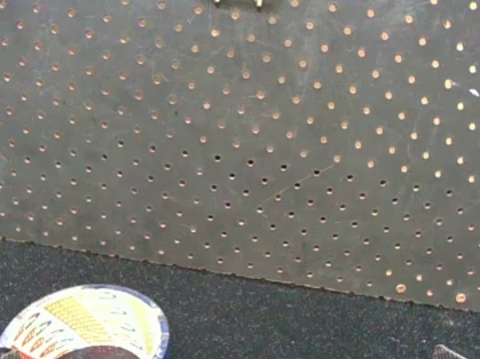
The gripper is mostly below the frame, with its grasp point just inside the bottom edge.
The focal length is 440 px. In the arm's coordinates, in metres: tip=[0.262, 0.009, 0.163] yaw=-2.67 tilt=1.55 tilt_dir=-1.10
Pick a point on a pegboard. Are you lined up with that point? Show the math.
Pegboard: pixel (371, 138)
Where the gripper would land if it went straight down: below the image
Gap right in the image ≈ 0.102 m
Gap up in the image ≈ 0.240 m
Image right, in the arm's axes = (cos(yaw), sin(yaw)) = (cos(-2.67), sin(-2.67)) = (-0.891, -0.454)
Image up, in the arm's axes = (-sin(yaw), cos(yaw)) = (0.454, -0.891)
Move = gap right * image right + gap up * image up = 0.102 * (-0.891, -0.454) + 0.240 * (0.454, -0.891) = (0.018, -0.260) m
Goal = tip + move = (0.262, 0.009) + (0.018, -0.260) = (0.280, -0.251) m
Distance to move = sqrt(0.018^2 + (-0.260)^2) = 0.261 m
Lined up (within 0.02 m)? 0.261 >= 0.02, so no
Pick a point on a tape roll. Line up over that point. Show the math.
Tape roll: pixel (88, 336)
Where the gripper would land if it went straight down: below the image
Gap right in the image ≈ -0.078 m
Gap up in the image ≈ 0.140 m
Image right, in the arm's axes = (cos(yaw), sin(yaw)) = (cos(-2.67), sin(-2.67)) = (-0.891, -0.454)
Image up, in the arm's axes = (-sin(yaw), cos(yaw)) = (0.454, -0.891)
Move = gap right * image right + gap up * image up = -0.078 * (-0.891, -0.454) + 0.140 * (0.454, -0.891) = (0.133, -0.089) m
Goal = tip + move = (0.262, 0.009) + (0.133, -0.089) = (0.395, -0.080) m
Distance to move = sqrt(0.133^2 + (-0.089)^2) = 0.160 m
Lined up before moving (within 0.02 m)? 0.160 >= 0.02, so no
